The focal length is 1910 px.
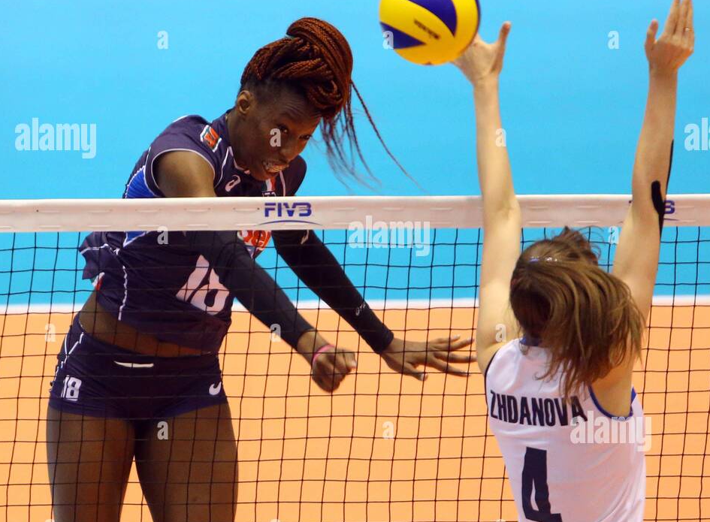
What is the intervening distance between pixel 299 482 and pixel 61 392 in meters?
4.57

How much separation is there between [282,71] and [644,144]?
1.24 meters

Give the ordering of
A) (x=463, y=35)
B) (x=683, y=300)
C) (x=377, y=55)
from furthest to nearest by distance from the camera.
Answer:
(x=377, y=55)
(x=683, y=300)
(x=463, y=35)

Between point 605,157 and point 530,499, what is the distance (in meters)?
13.1

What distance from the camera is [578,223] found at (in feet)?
19.5

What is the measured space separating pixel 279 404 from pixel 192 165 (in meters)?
6.45

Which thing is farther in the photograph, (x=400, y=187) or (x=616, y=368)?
(x=400, y=187)

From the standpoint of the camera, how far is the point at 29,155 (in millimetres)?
17404

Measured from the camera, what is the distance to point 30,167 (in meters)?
17.3

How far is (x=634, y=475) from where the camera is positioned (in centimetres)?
421

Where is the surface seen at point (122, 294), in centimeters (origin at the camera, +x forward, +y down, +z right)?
(556, 10, -67)

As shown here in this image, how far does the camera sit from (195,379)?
5.69 metres

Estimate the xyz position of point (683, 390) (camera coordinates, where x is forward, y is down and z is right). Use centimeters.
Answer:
(1149, 78, 198)

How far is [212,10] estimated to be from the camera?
708 inches

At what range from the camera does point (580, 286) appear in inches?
155

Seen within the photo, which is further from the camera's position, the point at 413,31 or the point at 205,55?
the point at 205,55

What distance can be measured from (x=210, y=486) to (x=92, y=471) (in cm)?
37

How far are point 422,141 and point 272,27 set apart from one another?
181cm

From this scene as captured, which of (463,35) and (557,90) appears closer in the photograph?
(463,35)

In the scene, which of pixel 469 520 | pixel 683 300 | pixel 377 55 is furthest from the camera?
pixel 377 55

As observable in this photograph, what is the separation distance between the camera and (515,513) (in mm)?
9496

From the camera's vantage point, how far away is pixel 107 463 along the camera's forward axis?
18.2ft

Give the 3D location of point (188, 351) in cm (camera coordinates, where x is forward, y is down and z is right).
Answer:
(562, 26, -49)
